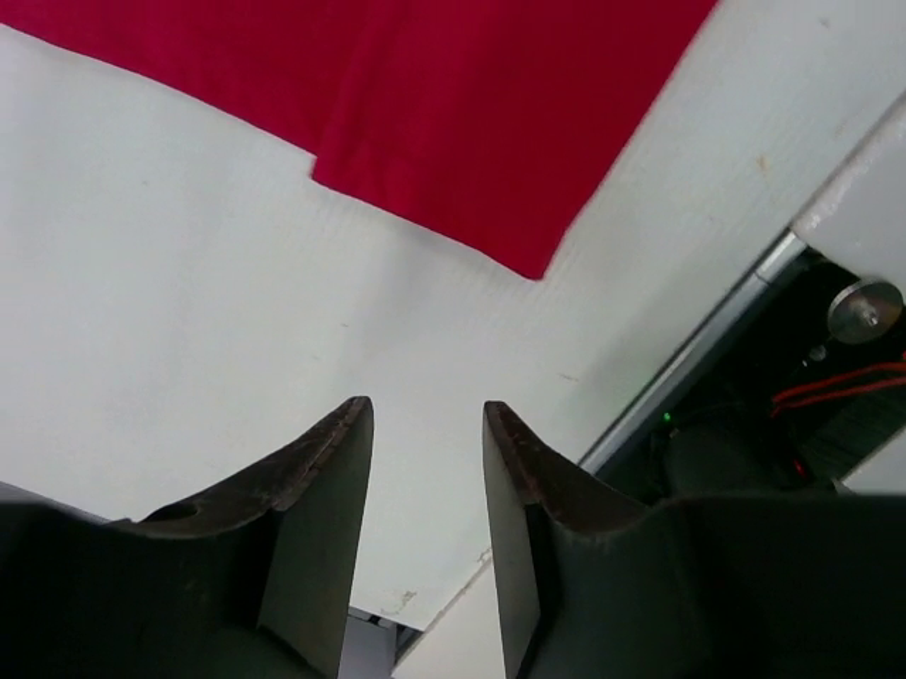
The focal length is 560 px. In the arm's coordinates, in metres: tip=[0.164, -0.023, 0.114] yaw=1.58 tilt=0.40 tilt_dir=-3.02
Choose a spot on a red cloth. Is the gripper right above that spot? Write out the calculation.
Red cloth: at (476, 119)
Spot straight below the gripper: (447, 275)
Gap right in the picture ≈ 0.012 m
Gap up in the picture ≈ 0.065 m
Picture right, in the arm's axes = (cos(yaw), sin(yaw)) = (cos(1.58), sin(1.58)) = (-0.009, 1.000)
Picture up, in the arm's axes = (-sin(yaw), cos(yaw)) = (-1.000, -0.009)
Move = gap right × picture right + gap up × picture up = 0.012 × (-0.009, 1.000) + 0.065 × (-1.000, -0.009) = (-0.065, 0.011) m
Goal = tip + move = (0.164, -0.023) + (-0.065, 0.011) = (0.099, -0.012) m
Length of the move = √((-0.065)² + 0.011²) = 0.066 m
Lined up (within 0.02 m)? 0.066 ≥ 0.02, so no
